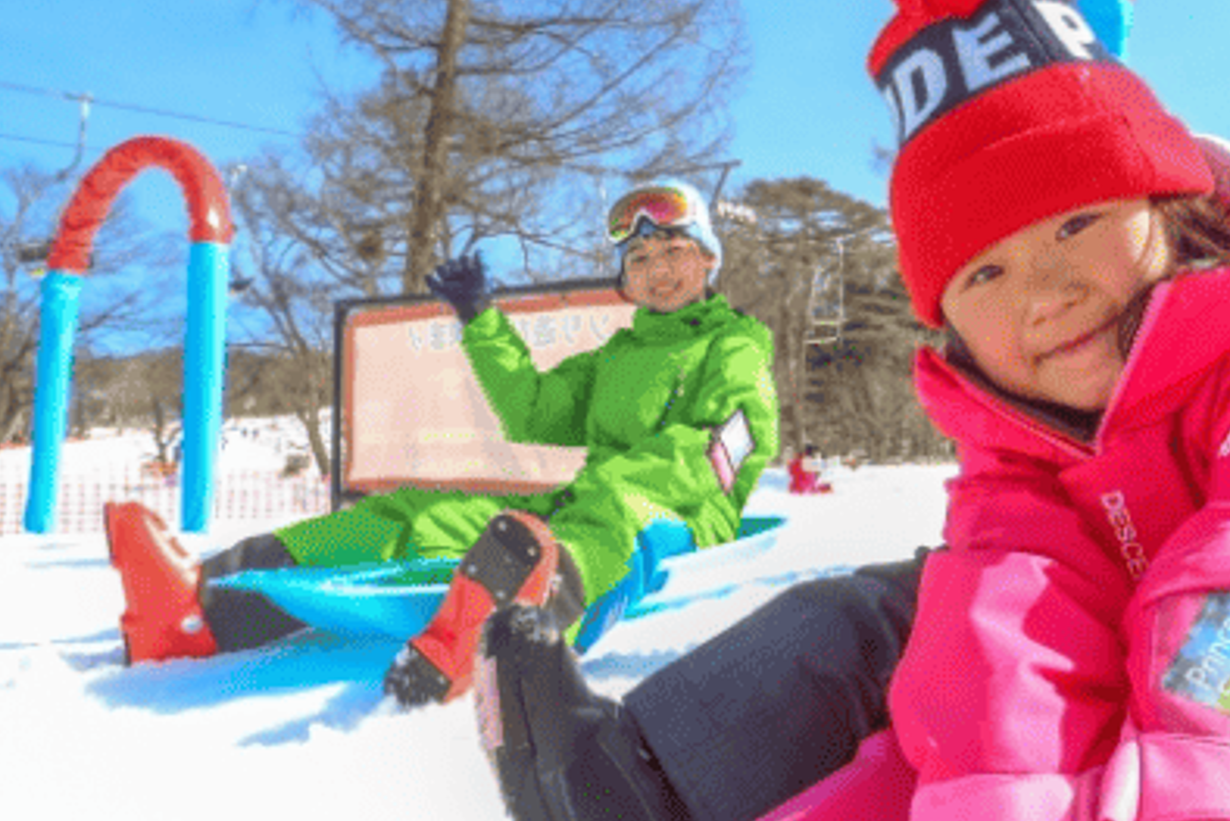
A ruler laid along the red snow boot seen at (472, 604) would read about 26 cm.
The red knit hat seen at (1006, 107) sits 97 cm from the camera.
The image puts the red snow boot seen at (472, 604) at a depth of 166 cm.
